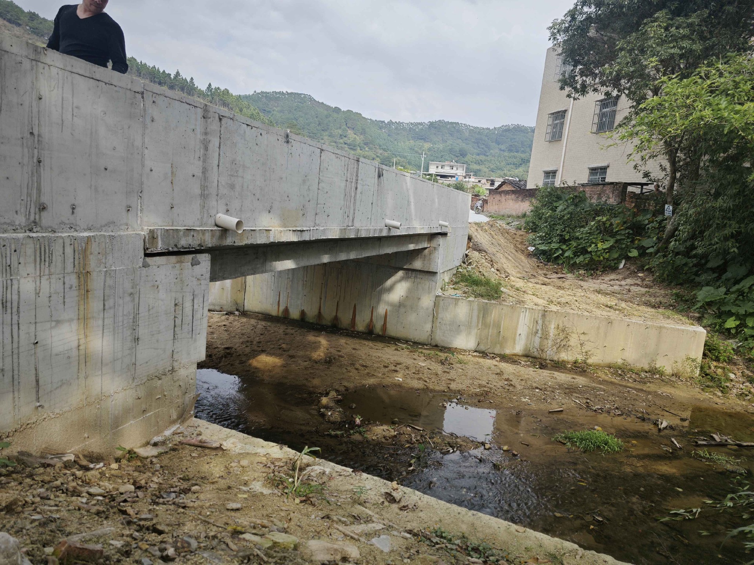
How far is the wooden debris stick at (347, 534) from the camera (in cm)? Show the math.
Opposite edges: (334, 525), (365, 542)
Physical span ≈ 29.8 cm
Span in the image = √((365 − 334)² + (542 − 525)²) = 35 px
Focal length ≈ 450 px
Depth = focal length × physical span / span in the image = 450 × 29.8 / 35 = 383.1 cm
